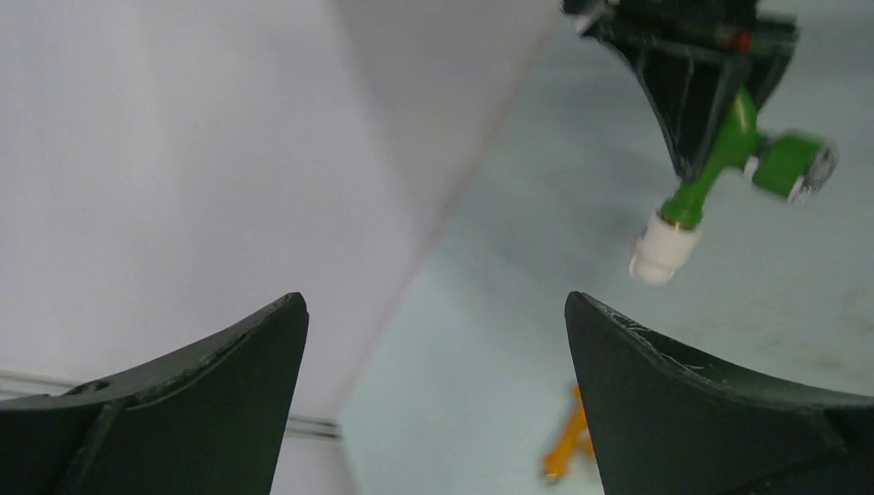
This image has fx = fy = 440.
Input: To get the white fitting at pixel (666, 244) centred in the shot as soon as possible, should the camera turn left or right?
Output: right
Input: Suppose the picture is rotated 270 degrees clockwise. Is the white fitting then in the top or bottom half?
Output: top
